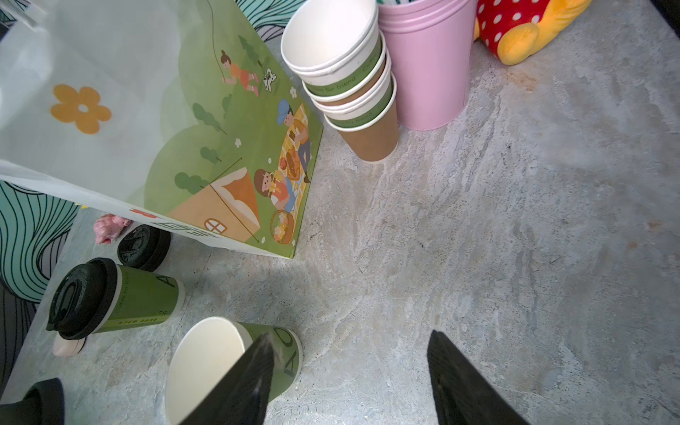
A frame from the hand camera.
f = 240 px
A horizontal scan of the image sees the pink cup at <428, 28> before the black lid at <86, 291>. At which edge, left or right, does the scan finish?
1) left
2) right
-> 1) left
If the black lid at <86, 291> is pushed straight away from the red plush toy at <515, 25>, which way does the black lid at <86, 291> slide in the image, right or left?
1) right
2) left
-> 2) left
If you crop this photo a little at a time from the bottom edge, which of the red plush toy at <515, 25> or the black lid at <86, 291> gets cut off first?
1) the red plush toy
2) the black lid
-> 2) the black lid
